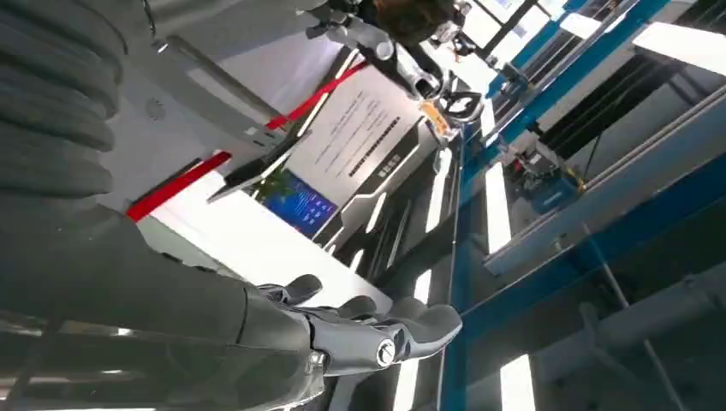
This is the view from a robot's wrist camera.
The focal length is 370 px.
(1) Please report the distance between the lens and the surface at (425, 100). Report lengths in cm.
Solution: About 201.5 cm from the camera.
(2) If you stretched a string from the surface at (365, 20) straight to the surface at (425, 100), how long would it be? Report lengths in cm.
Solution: The distance is about 51.6 cm.
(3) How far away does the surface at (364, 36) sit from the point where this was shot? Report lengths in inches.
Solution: I'd say 73.1 in.
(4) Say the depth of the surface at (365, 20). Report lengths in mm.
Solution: About 1901 mm from the camera.
